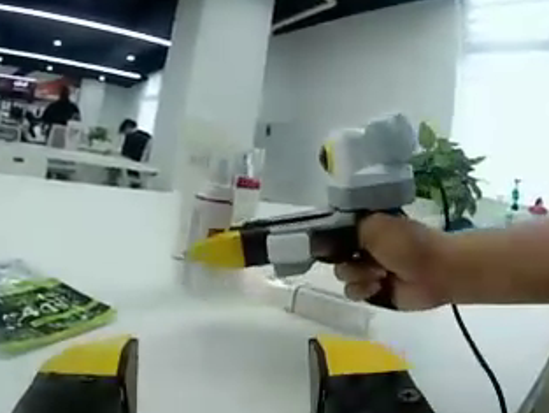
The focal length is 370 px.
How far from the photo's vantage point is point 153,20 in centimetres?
409.1

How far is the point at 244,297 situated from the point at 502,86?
262.8 cm

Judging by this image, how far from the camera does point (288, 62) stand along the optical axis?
3891 millimetres

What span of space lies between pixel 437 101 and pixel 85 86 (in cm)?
474.8

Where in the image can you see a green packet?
(25, 304)

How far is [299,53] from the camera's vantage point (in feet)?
12.42

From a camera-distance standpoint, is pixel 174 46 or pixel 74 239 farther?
pixel 174 46

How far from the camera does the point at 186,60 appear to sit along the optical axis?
2888 millimetres

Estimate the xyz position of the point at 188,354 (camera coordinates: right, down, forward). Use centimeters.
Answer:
(-6.0, 11.1, 25.7)

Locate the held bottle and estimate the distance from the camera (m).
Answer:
(213, 218), 0.374 m

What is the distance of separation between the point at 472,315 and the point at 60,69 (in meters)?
5.99

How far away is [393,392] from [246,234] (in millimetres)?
202

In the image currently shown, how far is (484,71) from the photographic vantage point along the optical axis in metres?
2.30

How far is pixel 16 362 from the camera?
17.5cm

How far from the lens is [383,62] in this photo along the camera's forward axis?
2.98 metres

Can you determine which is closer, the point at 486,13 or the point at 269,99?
the point at 486,13

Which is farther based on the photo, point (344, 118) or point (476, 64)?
point (344, 118)

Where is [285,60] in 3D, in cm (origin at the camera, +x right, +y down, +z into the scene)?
(14.9, -162.0, 395.0)

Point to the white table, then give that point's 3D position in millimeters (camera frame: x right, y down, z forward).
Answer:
[202, 338], at (-56, 109, 287)

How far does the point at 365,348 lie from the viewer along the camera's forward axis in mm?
102
